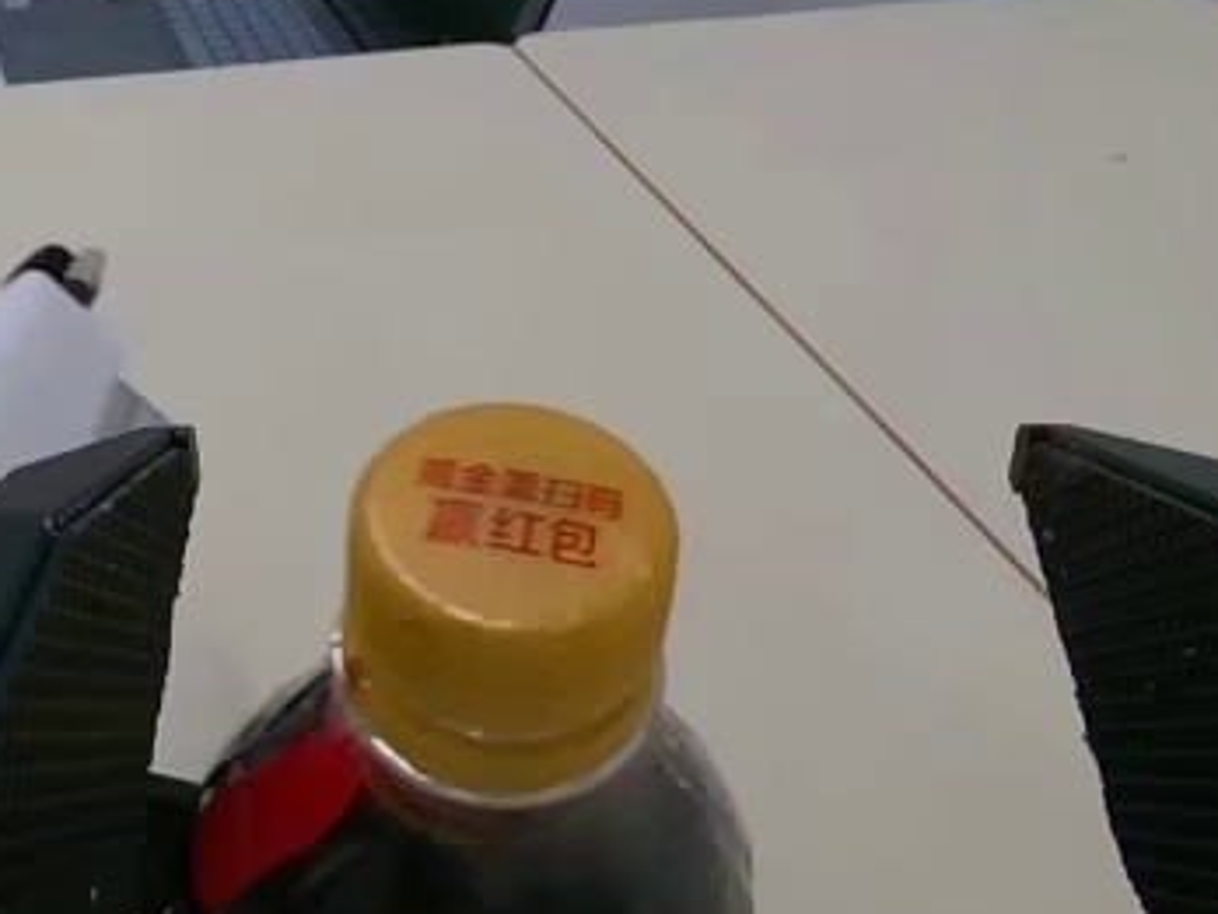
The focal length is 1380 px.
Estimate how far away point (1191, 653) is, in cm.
8.1
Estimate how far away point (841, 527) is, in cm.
35.2
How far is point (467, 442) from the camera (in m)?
0.12
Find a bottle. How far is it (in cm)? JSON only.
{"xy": [470, 898], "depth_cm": 12.6}
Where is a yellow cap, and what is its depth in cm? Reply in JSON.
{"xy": [509, 523], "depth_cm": 11.0}
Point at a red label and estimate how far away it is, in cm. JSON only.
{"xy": [267, 814], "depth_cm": 13.4}
